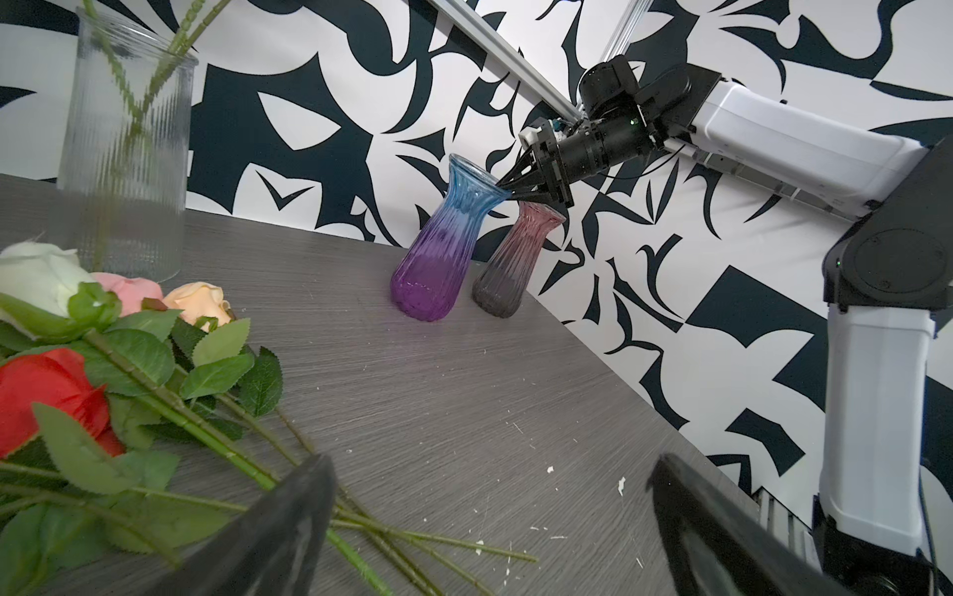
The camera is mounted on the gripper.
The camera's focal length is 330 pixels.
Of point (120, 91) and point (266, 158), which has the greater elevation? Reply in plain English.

It's point (120, 91).

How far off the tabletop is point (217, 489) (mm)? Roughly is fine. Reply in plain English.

Its height is 0 mm.

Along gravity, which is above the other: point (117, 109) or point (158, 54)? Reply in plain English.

Point (158, 54) is higher.

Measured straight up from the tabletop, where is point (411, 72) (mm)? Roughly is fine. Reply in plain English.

It's 292 mm up.

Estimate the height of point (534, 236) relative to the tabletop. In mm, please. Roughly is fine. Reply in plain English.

It's 163 mm up.

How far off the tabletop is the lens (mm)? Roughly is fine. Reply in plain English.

The camera is at 265 mm.

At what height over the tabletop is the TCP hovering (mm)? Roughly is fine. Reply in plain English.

I'd estimate 191 mm.

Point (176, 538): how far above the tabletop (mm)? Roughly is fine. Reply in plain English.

Its height is 0 mm.

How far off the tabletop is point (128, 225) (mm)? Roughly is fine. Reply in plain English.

Its height is 54 mm.

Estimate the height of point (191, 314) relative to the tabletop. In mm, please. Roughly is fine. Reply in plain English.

It's 41 mm up.

